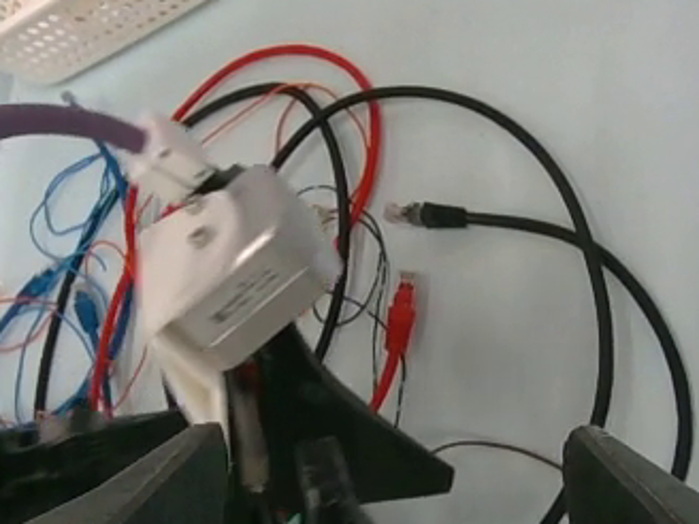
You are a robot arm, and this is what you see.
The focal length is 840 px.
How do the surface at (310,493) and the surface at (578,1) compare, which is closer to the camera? The surface at (310,493)
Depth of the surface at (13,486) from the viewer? 0.221 m
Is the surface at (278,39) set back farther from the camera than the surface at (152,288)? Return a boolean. True
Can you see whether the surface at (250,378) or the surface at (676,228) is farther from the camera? The surface at (676,228)
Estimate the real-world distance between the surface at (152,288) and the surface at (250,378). 0.048 m
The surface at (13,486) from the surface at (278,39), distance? 0.400 m
